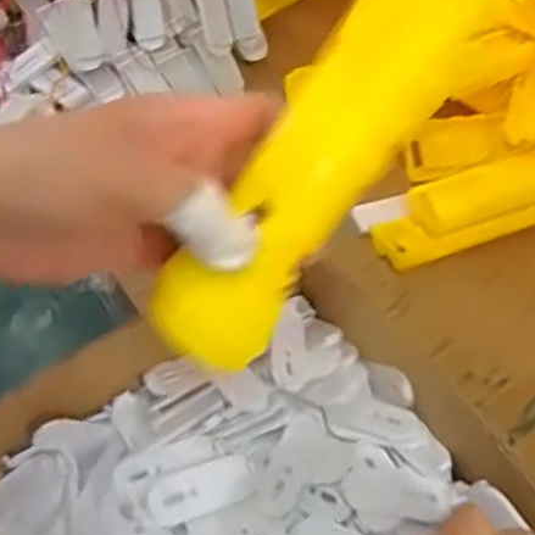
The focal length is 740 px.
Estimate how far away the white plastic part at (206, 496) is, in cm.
33.7
